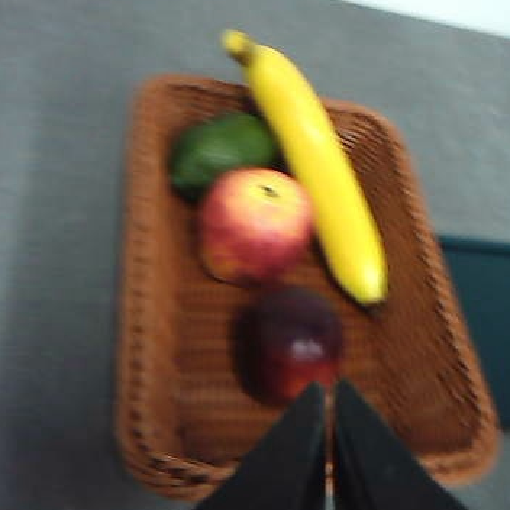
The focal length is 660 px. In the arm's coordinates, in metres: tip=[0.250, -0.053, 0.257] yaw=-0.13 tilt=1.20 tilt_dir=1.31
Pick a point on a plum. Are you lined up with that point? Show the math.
Plum: at (290, 341)
Going straight down, the gripper lands: below the image
Offset right in the image ≈ 0.028 m
Offset up in the image ≈ 0.145 m
Image right, in the arm's axes = (cos(yaw), sin(yaw)) = (cos(-0.13), sin(-0.13)) = (0.992, -0.130)
Image up, in the arm's axes = (-sin(yaw), cos(yaw)) = (0.130, 0.992)
Move = offset right · image right + offset up · image up = 0.028 · (0.992, -0.130) + 0.145 · (0.130, 0.992) = (0.047, 0.140) m
New position = tip + move = (0.250, -0.053) + (0.047, 0.140) = (0.297, 0.087) m
Length of the move = √(0.047² + 0.140²) = 0.148 m
Lined up (within 0.02 m)? 0.148 ≥ 0.02, so no
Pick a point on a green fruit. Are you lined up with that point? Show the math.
Green fruit: at (220, 151)
Going straight down, the gripper lands: below the image
Offset right in the image ≈ -0.026 m
Offset up in the image ≈ 0.282 m
Image right, in the arm's axes = (cos(yaw), sin(yaw)) = (cos(-0.13), sin(-0.13)) = (0.992, -0.130)
Image up, in the arm's axes = (-sin(yaw), cos(yaw)) = (0.130, 0.992)
Move = offset right · image right + offset up · image up = -0.026 · (0.992, -0.130) + 0.282 · (0.130, 0.992) = (0.011, 0.283) m
New position = tip + move = (0.250, -0.053) + (0.011, 0.283) = (0.261, 0.230) m
Length of the move = √(0.011² + 0.283²) = 0.283 m
Lined up (within 0.02 m)? 0.283 ≥ 0.02, so no
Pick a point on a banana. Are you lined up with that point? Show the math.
Banana: at (320, 162)
Going straight down, the gripper lands: below the image
Offset right in the image ≈ 0.039 m
Offset up in the image ≈ 0.286 m
Image right, in the arm's axes = (cos(yaw), sin(yaw)) = (cos(-0.13), sin(-0.13)) = (0.992, -0.130)
Image up, in the arm's axes = (-sin(yaw), cos(yaw)) = (0.130, 0.992)
Move = offset right · image right + offset up · image up = 0.039 · (0.992, -0.130) + 0.286 · (0.130, 0.992) = (0.076, 0.279) m
New position = tip + move = (0.250, -0.053) + (0.076, 0.279) = (0.326, 0.226) m
Length of the move = √(0.076² + 0.279²) = 0.289 m
Lined up (within 0.02 m)? 0.289 ≥ 0.02, so no
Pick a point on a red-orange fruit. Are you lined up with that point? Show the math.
Red-orange fruit: at (252, 223)
Going straight down, the gripper lands: below the image
Offset right in the image ≈ -0.001 m
Offset up in the image ≈ 0.213 m
Image right, in the arm's axes = (cos(yaw), sin(yaw)) = (cos(-0.13), sin(-0.13)) = (0.992, -0.130)
Image up, in the arm's axes = (-sin(yaw), cos(yaw)) = (0.130, 0.992)
Move = offset right · image right + offset up · image up = -0.001 · (0.992, -0.130) + 0.213 · (0.130, 0.992) = (0.027, 0.211) m
New position = tip + move = (0.250, -0.053) + (0.027, 0.211) = (0.277, 0.158) m
Length of the move = √(0.027² + 0.211²) = 0.213 m
Lined up (within 0.02 m)? 0.213 ≥ 0.02, so no
